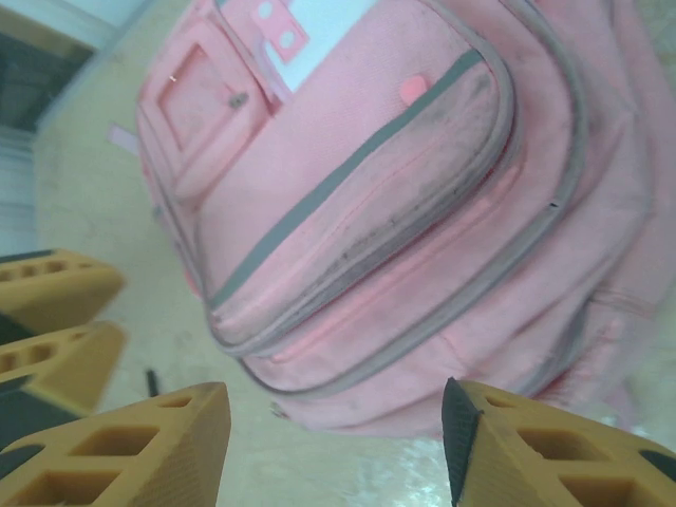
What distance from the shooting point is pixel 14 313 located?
0.613ft

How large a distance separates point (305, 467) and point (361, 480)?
0.058 m

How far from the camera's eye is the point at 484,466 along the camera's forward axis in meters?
0.071

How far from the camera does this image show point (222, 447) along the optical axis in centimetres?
9.0

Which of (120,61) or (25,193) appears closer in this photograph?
(120,61)

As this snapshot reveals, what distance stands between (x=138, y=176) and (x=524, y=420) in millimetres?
565

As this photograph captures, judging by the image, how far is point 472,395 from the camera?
0.270ft

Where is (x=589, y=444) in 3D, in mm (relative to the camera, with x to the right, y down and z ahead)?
(40, 31, 66)

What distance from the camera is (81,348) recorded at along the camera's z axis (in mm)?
180

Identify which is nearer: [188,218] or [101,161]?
[188,218]

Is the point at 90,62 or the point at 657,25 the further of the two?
the point at 90,62

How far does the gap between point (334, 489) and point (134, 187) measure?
438 millimetres

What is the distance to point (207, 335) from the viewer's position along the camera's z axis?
1.470 feet

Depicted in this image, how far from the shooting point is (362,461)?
1.075 feet

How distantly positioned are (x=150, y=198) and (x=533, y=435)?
53.5 cm

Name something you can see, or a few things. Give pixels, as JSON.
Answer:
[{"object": "backpack", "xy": [423, 180]}]

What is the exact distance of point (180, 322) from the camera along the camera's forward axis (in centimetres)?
47.6

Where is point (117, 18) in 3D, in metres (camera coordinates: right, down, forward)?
(-0.345, -0.364, 0.634)
